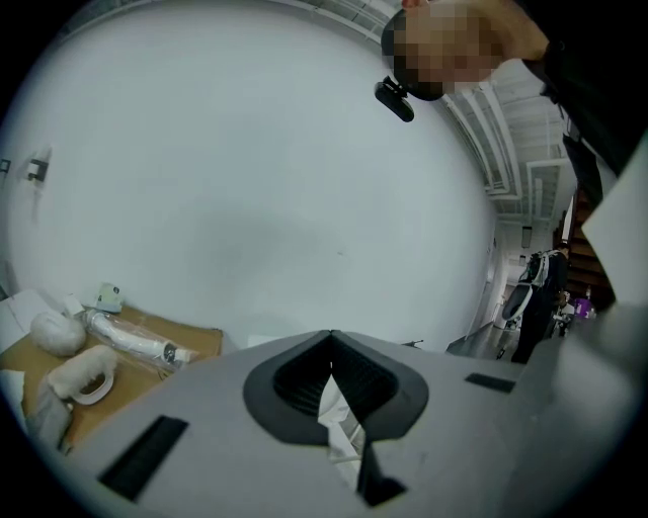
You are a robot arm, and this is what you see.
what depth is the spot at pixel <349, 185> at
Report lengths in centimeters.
60.1 centimeters
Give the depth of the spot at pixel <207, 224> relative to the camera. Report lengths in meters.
0.413 meters
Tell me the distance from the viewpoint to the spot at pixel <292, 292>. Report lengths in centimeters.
56.0 centimeters
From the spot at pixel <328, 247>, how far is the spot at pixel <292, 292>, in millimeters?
225 millimeters
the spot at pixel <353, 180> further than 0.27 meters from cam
yes
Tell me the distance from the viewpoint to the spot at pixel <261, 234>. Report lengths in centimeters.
49.1 centimeters
